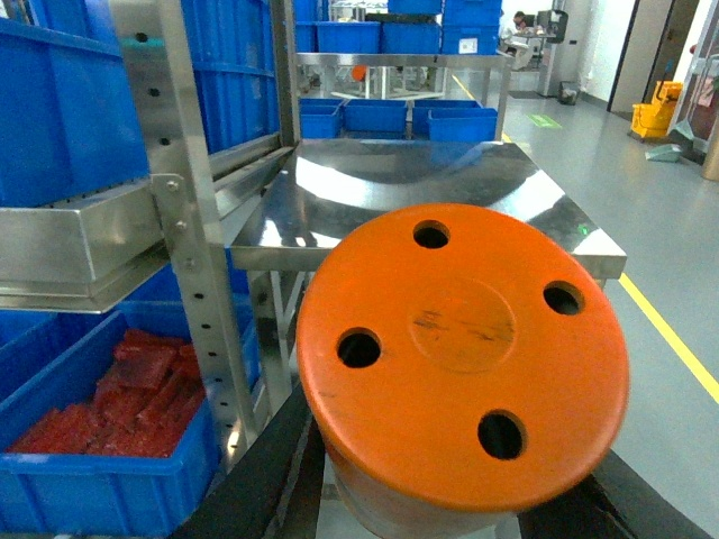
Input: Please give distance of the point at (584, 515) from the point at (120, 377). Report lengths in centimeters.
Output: Close to 105.6 cm.
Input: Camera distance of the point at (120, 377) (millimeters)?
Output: Maybe 953 mm.
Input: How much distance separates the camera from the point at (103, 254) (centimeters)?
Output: About 42.4 cm from the camera.
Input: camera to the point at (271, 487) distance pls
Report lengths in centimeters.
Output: It's about 6.5 cm away.
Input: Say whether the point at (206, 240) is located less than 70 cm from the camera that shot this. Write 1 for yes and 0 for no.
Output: 1
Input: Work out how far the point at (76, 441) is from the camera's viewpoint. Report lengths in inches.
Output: The point at (76, 441) sits about 30.5 in away.
